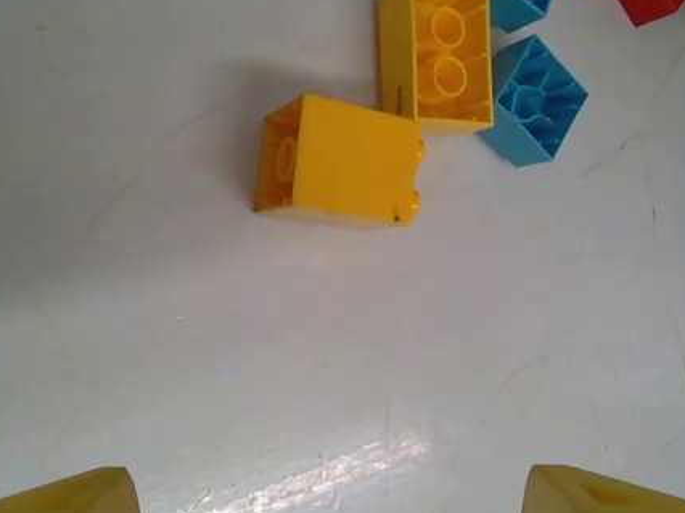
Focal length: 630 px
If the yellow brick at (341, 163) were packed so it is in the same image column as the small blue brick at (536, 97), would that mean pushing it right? yes
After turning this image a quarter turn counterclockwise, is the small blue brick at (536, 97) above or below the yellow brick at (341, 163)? above
